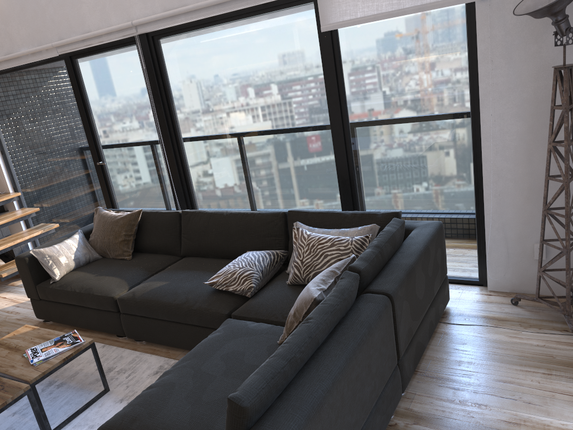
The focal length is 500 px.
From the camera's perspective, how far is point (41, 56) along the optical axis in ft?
15.3

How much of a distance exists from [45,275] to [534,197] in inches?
139

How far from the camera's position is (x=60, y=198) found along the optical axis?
214 inches

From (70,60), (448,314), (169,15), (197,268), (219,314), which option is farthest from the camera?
(70,60)

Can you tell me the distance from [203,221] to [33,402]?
166 centimetres

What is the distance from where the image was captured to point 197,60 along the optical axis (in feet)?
12.9

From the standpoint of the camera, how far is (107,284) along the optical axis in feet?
11.6

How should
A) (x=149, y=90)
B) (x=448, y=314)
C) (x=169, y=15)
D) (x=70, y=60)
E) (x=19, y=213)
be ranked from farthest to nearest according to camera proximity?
(x=19, y=213) > (x=70, y=60) > (x=149, y=90) > (x=169, y=15) > (x=448, y=314)

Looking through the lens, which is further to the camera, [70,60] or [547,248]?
[70,60]

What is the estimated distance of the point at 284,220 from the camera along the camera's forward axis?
3371 mm

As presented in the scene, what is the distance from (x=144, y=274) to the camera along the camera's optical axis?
3.64 m

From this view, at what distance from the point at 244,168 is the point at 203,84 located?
73 cm

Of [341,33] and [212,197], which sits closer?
[341,33]

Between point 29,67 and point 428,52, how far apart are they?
3912 mm

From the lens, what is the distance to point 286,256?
3312 mm

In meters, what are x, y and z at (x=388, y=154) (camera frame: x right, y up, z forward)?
(0.70, 0.47, 3.41)

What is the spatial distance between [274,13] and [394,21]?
87cm

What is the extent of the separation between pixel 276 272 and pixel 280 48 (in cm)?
159

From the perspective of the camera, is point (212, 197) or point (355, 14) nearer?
point (355, 14)

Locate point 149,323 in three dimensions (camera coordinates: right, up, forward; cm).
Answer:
(-89, -66, 323)

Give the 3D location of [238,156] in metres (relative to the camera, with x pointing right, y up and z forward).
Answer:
(-0.39, 0.54, 4.05)

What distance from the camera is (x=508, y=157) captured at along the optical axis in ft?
9.70

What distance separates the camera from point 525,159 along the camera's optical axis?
9.56 feet
